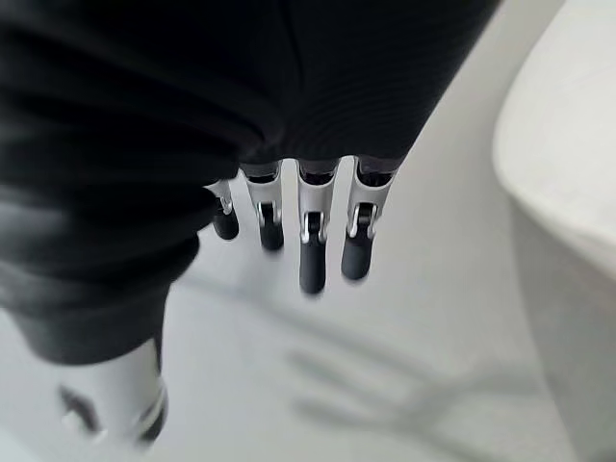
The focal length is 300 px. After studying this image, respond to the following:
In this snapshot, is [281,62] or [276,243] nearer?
[281,62]

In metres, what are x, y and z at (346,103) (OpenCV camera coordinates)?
(0.014, -0.038, 0.081)

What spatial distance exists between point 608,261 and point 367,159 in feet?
0.827

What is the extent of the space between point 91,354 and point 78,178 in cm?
4.3

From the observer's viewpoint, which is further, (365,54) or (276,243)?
(276,243)

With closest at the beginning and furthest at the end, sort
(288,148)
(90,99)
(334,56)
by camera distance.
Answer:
(90,99) < (334,56) < (288,148)

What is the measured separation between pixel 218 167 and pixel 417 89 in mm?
52

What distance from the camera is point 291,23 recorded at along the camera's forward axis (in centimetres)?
5.6

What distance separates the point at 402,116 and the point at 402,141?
0.012 metres

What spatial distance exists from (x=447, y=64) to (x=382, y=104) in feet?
0.059

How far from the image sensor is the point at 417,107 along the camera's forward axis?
0.081 metres

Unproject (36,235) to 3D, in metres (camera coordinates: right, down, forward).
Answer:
(-0.041, -0.002, 0.049)

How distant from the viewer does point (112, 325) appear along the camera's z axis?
0.214 ft

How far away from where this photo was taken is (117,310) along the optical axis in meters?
0.063

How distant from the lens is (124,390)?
0.087m

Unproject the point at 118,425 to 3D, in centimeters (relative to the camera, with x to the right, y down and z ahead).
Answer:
(-5.6, 5.8, 9.8)

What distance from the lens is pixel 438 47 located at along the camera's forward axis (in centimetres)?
6.2

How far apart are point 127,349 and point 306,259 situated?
117 mm

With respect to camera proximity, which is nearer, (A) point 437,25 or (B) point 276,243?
(A) point 437,25

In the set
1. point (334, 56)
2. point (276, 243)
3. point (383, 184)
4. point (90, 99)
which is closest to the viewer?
point (90, 99)

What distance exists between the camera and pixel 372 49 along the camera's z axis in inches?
2.52

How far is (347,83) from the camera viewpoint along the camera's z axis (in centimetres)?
7.3

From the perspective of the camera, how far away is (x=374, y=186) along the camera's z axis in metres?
0.141
